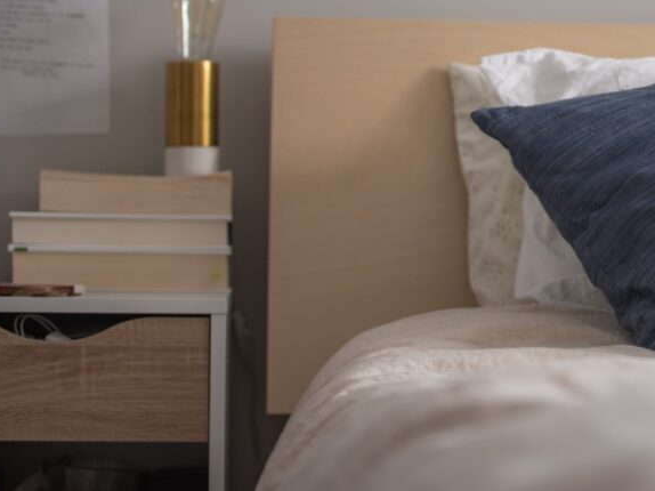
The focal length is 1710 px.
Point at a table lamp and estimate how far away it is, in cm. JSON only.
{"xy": [194, 81], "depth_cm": 215.4}
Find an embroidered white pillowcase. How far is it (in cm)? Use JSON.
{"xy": [502, 193], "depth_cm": 206.8}
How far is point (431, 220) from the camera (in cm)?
216.4
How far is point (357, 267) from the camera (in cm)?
215.3
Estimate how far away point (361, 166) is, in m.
2.165
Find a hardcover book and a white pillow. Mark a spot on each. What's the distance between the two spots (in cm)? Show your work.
Hardcover book: at (132, 194), depth ≈ 210.7 cm
White pillow: at (593, 77), depth ≈ 204.0 cm
Offset in the image plane ≈ 58.2 cm
Depth offset = 210.7 − 204.0 = 6.7 cm
Total distance = √(offset in the image plane² + depth offset²) = √(58.2² + 6.7²) = 58.6 cm
